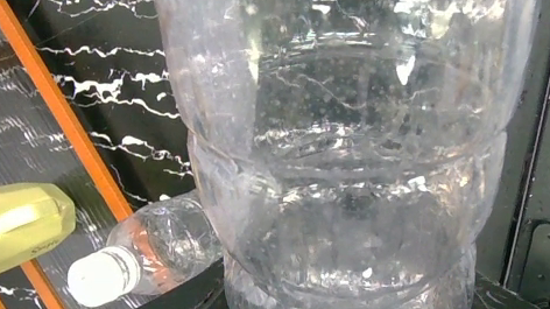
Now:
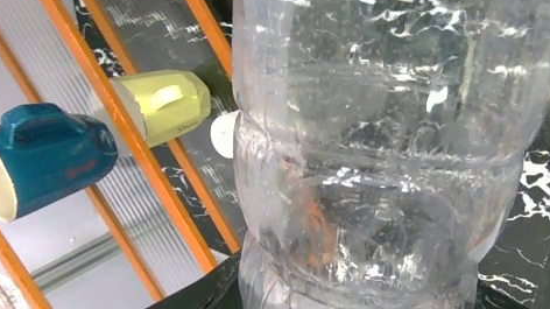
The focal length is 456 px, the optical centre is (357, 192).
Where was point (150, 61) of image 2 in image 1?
[2, 170]
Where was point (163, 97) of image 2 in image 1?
[13, 219]
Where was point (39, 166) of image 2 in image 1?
out of view
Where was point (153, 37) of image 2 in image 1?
[6, 144]
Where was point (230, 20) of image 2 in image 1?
[102, 130]
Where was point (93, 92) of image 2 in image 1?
out of view
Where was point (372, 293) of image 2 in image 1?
moved
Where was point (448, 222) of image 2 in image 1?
moved
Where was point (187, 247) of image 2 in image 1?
out of view
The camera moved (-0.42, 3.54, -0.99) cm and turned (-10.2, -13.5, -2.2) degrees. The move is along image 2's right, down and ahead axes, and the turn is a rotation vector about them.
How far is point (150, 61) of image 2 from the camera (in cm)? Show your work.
Same point in image 1: (2, 170)
Lens distortion: small
With the camera's turn undone = (2, 170) rotated by (10.2, 13.5, 2.2) degrees = (146, 85)
Parallax in y = 85 − 61 = 24 px
Pixels from centre = 85 − 192 = -107 px
Depth = (focal length × move down − pixels from centre × move ahead) ÷ parallax = (456 × 3.54 − (-107) × (-0.99)) ÷ 24 = (1614.24 − 105.93) ÷ 24 = 1508.31 ÷ 24 = 62.8 cm
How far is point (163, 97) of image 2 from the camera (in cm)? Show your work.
Same point in image 1: (13, 219)
Lens distortion: small
With the camera's turn undone = (13, 219) rotated by (10.2, 13.5, 2.2) degrees = (158, 129)
Parallax in y = 129 − 97 = 32 px
Pixels from centre = 129 − 192 = -63 px
Depth = (focal length × move down − pixels from centre × move ahead) ÷ parallax = (456 × 3.54 − (-63) × (-0.99)) ÷ 32 = (1614.24 − 62.37) ÷ 32 = 1551.87 ÷ 32 = 48.5 cm
